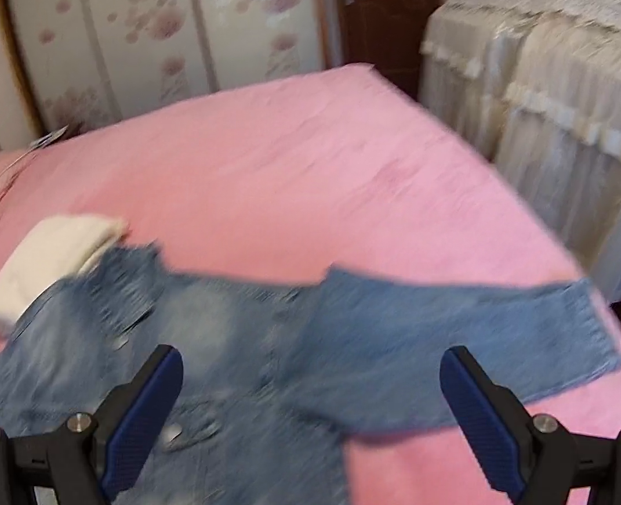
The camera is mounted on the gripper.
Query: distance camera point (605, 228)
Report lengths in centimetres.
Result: 79.1 centimetres
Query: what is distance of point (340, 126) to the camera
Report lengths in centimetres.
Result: 91.7 centimetres
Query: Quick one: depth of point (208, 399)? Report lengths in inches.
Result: 14.8 inches
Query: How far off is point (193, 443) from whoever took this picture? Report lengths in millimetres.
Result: 336 millimetres
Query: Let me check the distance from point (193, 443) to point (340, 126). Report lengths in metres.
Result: 0.826 metres
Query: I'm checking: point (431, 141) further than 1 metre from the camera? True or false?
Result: False
